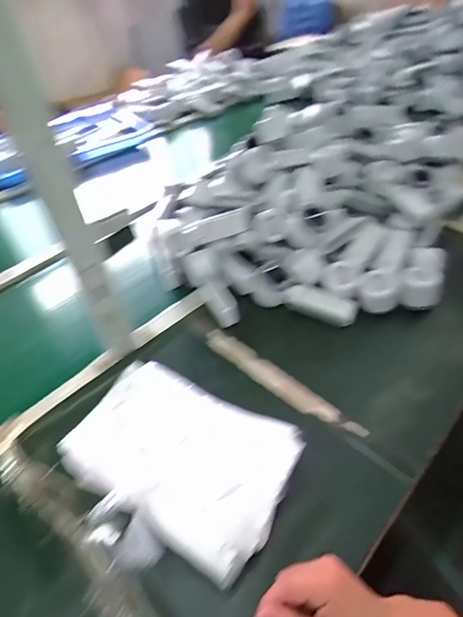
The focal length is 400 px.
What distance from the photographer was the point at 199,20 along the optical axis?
167.2 cm

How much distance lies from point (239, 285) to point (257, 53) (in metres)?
1.73

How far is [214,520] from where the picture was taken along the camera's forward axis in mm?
401

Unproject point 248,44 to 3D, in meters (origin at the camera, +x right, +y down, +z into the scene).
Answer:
(0.082, -1.280, 1.917)

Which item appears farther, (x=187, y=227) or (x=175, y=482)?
(x=187, y=227)

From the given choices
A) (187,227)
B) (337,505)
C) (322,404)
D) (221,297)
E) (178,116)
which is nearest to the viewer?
(337,505)

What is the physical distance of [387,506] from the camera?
1.549ft

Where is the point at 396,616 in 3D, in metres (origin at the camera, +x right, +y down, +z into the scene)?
(0.146, 0.272, 0.350)

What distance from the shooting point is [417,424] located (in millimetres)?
532

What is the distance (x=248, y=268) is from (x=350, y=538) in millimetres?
417

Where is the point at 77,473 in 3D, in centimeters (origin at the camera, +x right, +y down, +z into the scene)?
(-17.2, 18.5, 44.4)

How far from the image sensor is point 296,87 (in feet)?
4.46

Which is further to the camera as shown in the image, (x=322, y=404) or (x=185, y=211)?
(x=185, y=211)

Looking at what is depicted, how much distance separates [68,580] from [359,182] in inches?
31.57

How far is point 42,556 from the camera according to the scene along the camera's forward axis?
1.450ft

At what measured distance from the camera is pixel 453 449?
1.24 metres

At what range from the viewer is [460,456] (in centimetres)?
122.4

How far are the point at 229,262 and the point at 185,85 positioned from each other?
1.14 m

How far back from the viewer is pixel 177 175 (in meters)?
1.05

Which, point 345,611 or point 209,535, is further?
point 209,535

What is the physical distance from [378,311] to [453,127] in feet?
2.11

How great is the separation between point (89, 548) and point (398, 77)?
1.49 metres

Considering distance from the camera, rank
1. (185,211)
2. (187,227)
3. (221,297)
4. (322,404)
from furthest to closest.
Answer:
(185,211) > (187,227) > (221,297) > (322,404)
